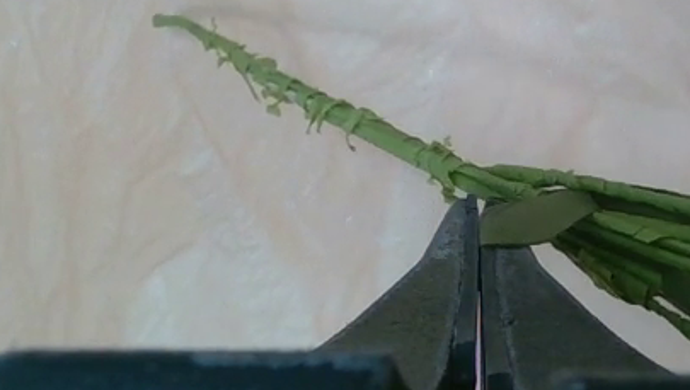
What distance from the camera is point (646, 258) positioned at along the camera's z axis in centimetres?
12.9

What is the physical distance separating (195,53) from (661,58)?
0.195 m

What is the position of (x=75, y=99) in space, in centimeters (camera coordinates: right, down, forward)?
(-12.2, -4.5, 36.6)

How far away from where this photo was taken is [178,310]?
334 mm

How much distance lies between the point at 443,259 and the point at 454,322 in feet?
0.076

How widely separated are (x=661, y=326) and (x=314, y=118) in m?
0.149

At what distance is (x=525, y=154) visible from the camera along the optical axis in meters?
0.251

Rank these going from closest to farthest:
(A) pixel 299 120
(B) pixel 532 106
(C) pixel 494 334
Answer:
(C) pixel 494 334
(B) pixel 532 106
(A) pixel 299 120

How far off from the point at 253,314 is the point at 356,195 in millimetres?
69

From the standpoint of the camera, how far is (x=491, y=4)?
253 mm

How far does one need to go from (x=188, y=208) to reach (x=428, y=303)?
0.249 meters

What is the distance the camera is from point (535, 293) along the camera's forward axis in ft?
0.309

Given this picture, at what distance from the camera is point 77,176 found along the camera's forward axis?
0.366 metres

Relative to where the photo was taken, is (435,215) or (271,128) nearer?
(435,215)

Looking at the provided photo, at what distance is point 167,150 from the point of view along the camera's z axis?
337mm

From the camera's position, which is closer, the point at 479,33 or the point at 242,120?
the point at 479,33

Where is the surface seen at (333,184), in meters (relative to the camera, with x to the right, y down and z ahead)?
(-0.003, -0.004, 0.293)

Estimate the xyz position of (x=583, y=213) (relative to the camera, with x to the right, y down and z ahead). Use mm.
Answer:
(45, 4, 136)

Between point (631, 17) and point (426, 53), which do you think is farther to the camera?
point (426, 53)

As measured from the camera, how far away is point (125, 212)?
0.350 metres

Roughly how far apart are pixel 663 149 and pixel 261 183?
16.0 centimetres

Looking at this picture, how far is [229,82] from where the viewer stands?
317mm

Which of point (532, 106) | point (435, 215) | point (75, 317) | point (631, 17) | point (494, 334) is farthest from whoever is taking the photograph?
point (75, 317)
